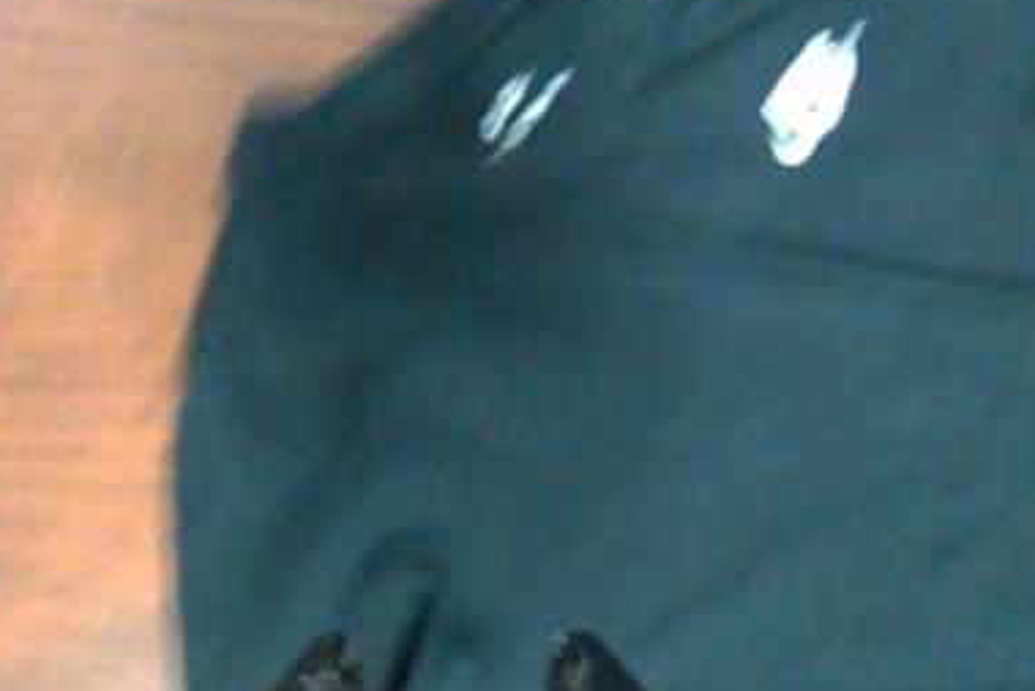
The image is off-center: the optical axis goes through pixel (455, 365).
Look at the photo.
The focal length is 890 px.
Where is the logo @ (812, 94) located with respect to the camera? Answer as x, y, z in centimetres, with axes x right, y down, z forward. (12.9, -9.8, 32.2)
